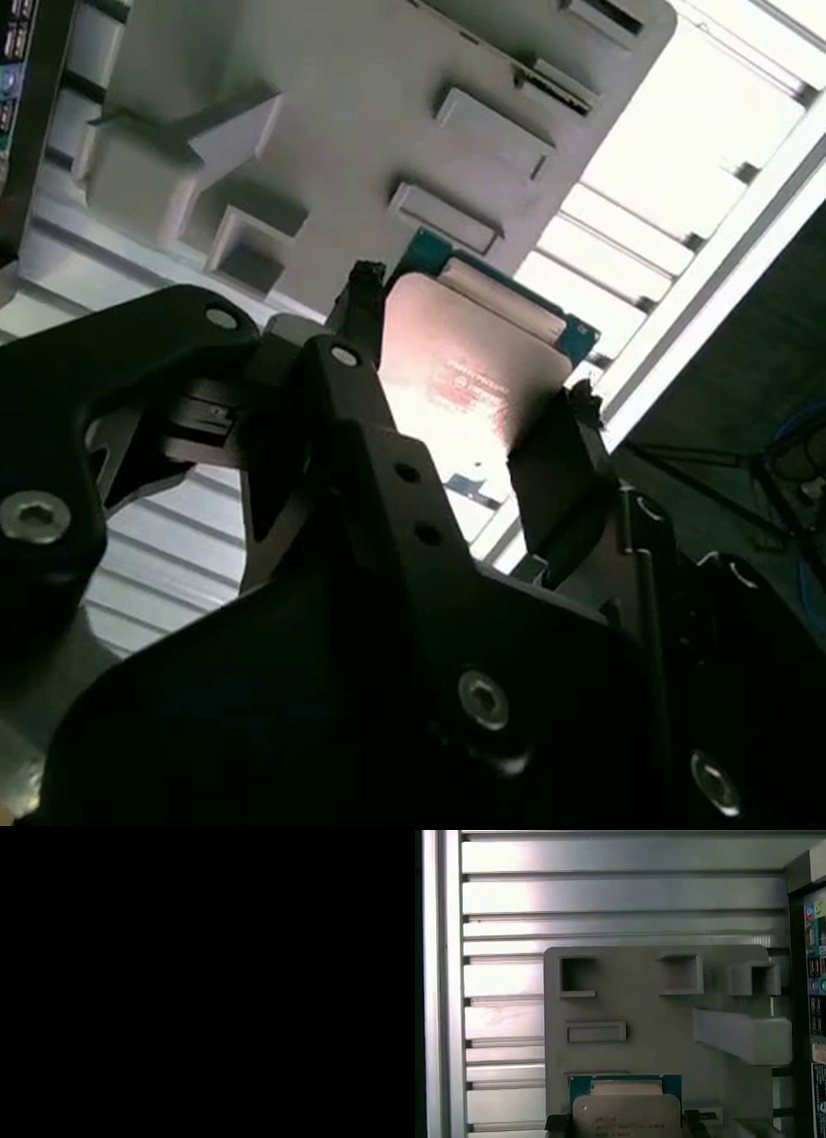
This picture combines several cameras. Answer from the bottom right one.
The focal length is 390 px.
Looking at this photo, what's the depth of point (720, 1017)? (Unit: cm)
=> Approximately 30.6 centimetres.
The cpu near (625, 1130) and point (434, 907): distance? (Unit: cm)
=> Approximately 30.5 centimetres.
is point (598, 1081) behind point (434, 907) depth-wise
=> No.
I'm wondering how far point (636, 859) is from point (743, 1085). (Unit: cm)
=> Approximately 24.4 centimetres.
